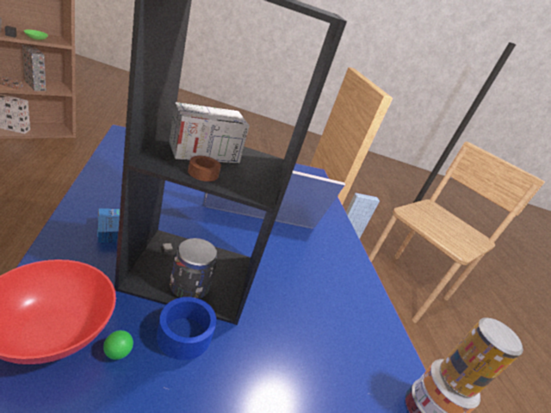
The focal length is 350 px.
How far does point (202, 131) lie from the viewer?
1.869 feet

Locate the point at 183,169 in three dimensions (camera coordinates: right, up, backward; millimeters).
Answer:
(-146, 58, -559)

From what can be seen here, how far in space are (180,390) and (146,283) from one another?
223 millimetres

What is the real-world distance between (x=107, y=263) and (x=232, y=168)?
34.0 cm

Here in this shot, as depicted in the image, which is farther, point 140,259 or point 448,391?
point 140,259

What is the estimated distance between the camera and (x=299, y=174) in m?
0.859

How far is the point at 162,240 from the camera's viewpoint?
80.6cm

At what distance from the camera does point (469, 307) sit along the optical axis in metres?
2.120

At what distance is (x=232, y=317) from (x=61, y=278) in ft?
1.028

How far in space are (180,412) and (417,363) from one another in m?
0.487

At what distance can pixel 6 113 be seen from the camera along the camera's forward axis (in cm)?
216.2

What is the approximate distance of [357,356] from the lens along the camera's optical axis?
70.5cm

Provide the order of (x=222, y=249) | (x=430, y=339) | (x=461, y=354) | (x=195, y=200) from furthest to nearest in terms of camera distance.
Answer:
(x=430, y=339) → (x=195, y=200) → (x=222, y=249) → (x=461, y=354)

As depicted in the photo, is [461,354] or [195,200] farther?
[195,200]

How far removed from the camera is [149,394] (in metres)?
0.532

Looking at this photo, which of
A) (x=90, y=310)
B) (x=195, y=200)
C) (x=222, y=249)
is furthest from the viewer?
(x=195, y=200)

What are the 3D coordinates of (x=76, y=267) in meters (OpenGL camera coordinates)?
(-0.349, -0.106, -0.615)

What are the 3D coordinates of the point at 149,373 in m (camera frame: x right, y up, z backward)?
(-0.201, -0.266, -0.558)

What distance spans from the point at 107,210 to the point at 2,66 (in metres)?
2.001

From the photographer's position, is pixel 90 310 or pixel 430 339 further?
pixel 430 339

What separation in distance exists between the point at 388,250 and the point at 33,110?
2562 millimetres

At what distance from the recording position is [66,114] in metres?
2.448

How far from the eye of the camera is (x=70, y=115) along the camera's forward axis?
237.6 cm
